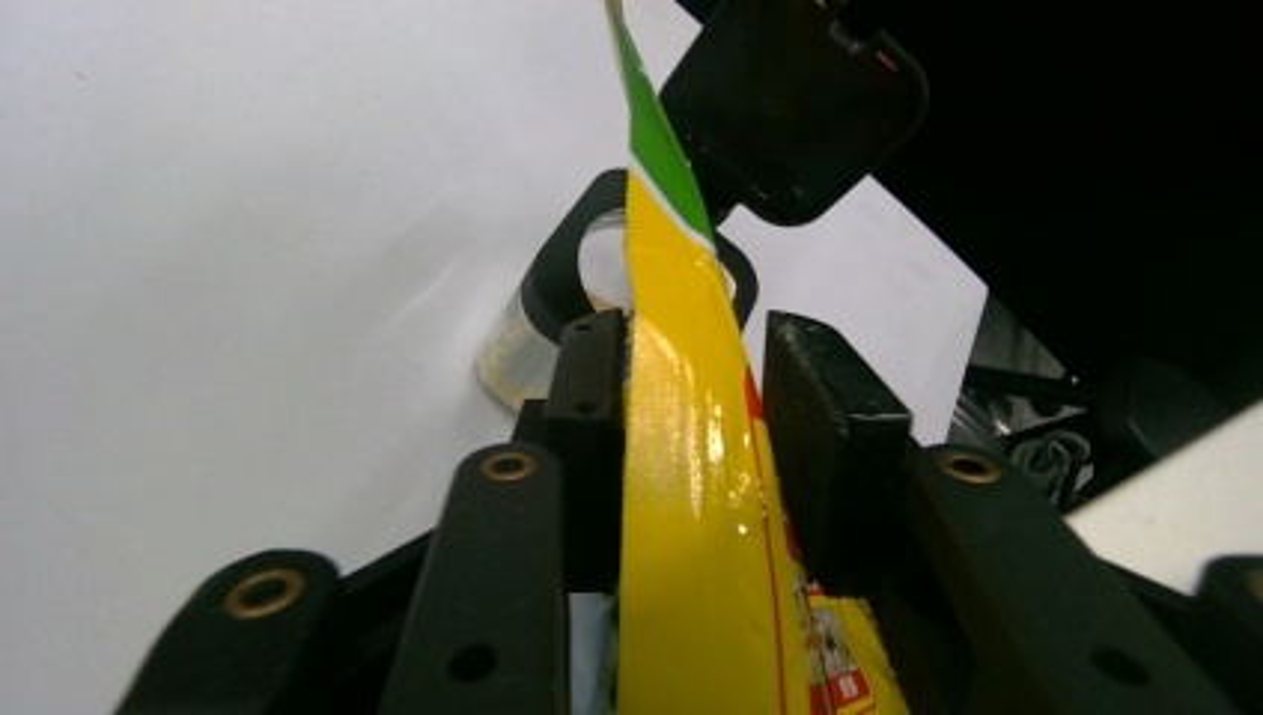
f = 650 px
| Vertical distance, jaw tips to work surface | 16cm |
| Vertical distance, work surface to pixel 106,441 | 0cm |
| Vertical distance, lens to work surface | 25cm |
